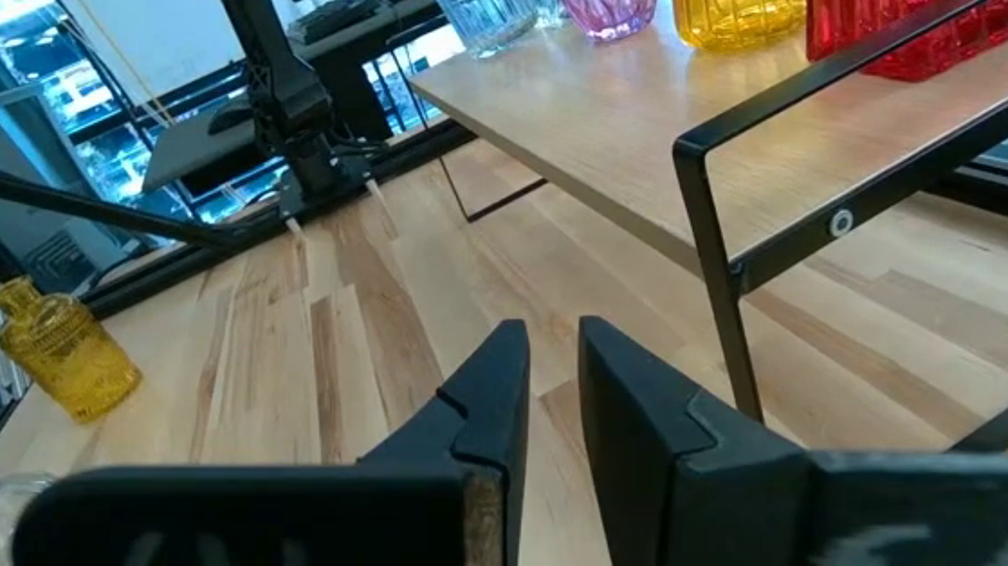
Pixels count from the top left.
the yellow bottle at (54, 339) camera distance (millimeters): 477
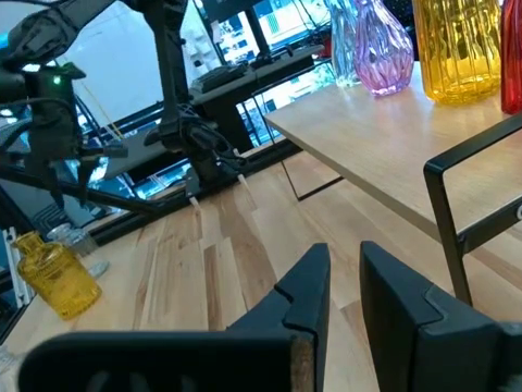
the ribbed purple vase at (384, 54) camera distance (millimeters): 351
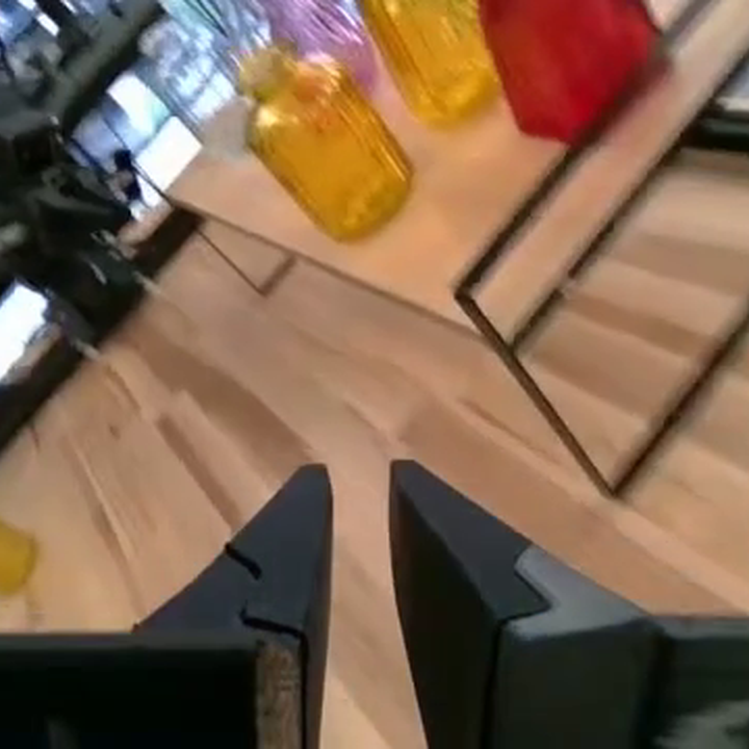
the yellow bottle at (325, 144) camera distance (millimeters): 328
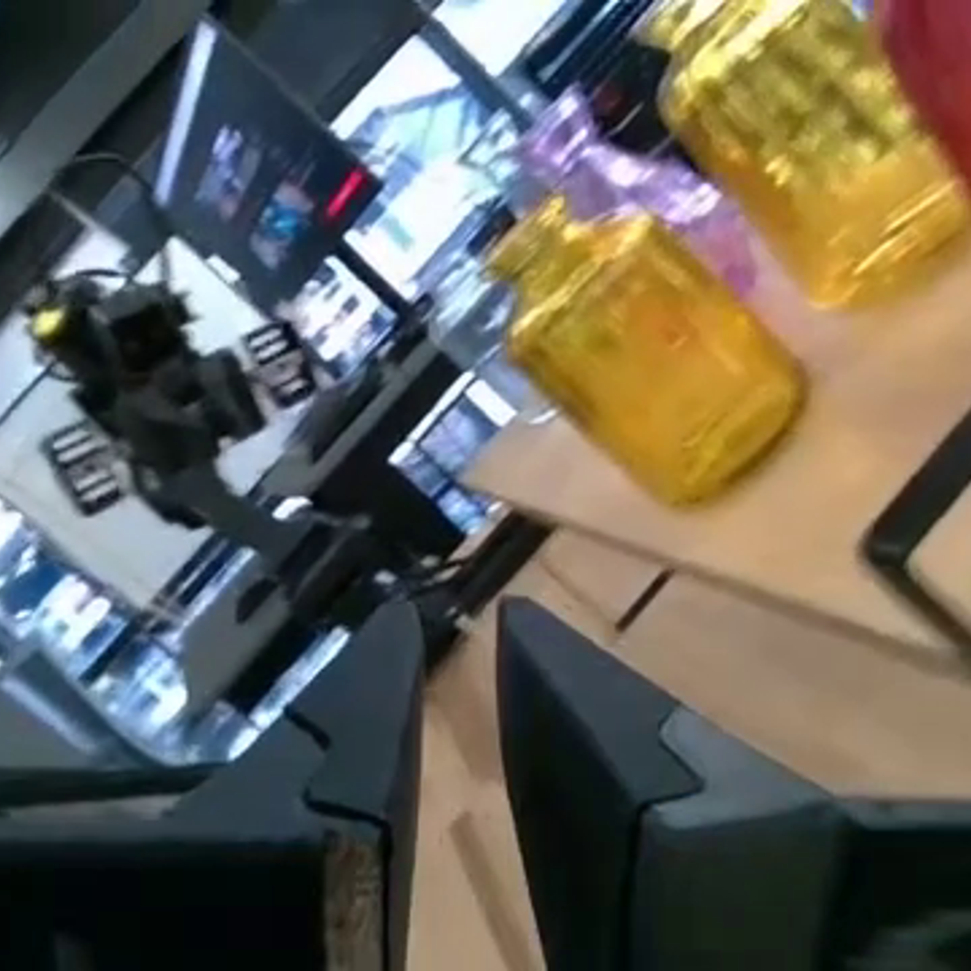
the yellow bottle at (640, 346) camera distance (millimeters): 251
